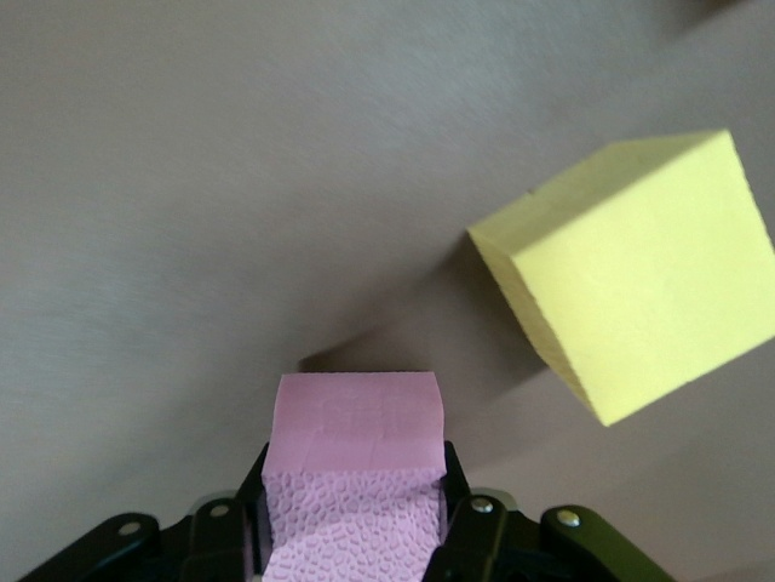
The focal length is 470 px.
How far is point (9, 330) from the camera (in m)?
0.18
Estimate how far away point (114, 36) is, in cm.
15.9
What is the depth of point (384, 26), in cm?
16.1
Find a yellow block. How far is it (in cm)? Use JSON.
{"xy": [633, 266], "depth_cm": 12.4}
